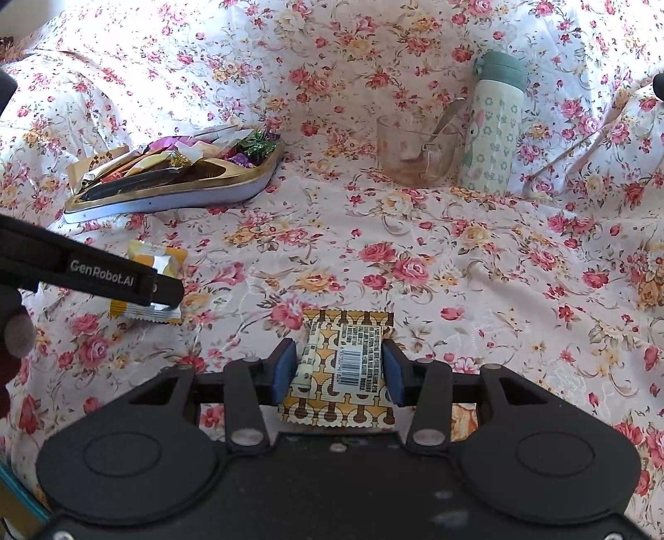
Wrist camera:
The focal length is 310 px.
how far the pale green flask @ x=492, y=125 from the flowered cloth @ x=457, y=270 -> Approx. 8 inches
how far the surface at x=162, y=183 from the surface at x=360, y=314 -> Approx. 10 inches
how far the brown-and-cream patterned packet @ x=340, y=366 from the surface at x=296, y=254 -> Approx. 5 inches
how far the surface at x=376, y=56 from the surface at x=348, y=364 -> Approx. 14 inches
how far the surface at x=106, y=315 from the surface at x=284, y=44 -> Approx. 14 inches
Give the depth of the surface at x=376, y=56 relative to the camera. -> Approx. 13 inches
Can you see whether the flowered cloth @ x=457, y=270 or the surface at x=360, y=314 is farther from the camera? -> The flowered cloth @ x=457, y=270
